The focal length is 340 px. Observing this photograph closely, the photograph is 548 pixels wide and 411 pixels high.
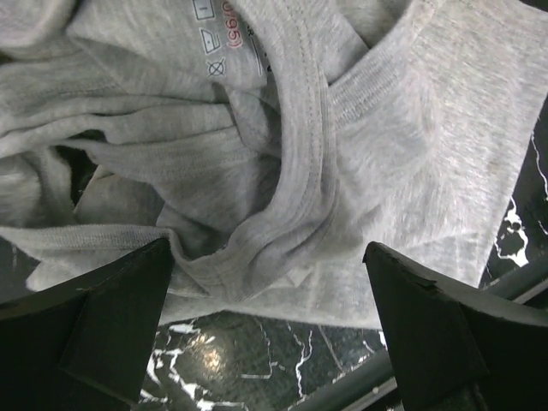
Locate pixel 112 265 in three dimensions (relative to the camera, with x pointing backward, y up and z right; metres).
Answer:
(-0.111, -0.019, -0.054)

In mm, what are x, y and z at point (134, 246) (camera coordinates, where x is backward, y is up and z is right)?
(-138, -16, -58)

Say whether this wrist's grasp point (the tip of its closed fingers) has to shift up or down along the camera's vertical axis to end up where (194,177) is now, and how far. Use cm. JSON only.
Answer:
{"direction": "up", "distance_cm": 3.1}

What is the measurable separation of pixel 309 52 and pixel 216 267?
0.083m

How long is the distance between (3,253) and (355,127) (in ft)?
0.591

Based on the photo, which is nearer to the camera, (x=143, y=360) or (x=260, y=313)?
(x=143, y=360)

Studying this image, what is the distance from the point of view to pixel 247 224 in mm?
124

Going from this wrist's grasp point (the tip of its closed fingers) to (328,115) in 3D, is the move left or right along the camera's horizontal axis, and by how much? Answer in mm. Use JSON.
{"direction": "right", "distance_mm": 19}

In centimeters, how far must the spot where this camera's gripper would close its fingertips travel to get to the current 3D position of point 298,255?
1.7

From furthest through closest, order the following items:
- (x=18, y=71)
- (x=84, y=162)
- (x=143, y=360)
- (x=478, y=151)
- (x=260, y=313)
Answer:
(x=478, y=151) → (x=260, y=313) → (x=84, y=162) → (x=143, y=360) → (x=18, y=71)

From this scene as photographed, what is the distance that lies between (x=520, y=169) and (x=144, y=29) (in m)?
0.227

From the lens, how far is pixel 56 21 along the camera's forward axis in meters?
0.079

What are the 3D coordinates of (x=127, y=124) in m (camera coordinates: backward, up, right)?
(-0.104, 0.026, -0.047)

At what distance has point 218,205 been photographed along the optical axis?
12.7 centimetres

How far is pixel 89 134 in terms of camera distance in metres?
0.110

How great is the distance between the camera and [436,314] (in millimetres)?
89

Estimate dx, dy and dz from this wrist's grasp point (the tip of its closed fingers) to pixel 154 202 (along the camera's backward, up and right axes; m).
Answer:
(-0.002, 0.022, -0.053)

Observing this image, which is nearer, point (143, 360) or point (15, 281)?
point (143, 360)

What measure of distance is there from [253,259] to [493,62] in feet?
0.620

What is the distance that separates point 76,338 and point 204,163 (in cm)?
6.6

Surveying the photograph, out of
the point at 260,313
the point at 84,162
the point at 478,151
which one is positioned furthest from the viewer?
the point at 478,151

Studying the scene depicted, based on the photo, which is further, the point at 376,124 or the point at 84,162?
the point at 84,162

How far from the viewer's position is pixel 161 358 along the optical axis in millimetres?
185

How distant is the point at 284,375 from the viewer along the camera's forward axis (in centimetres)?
19.8

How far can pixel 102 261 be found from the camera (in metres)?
0.140

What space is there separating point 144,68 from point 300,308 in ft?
0.453

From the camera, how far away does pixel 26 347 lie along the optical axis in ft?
0.200
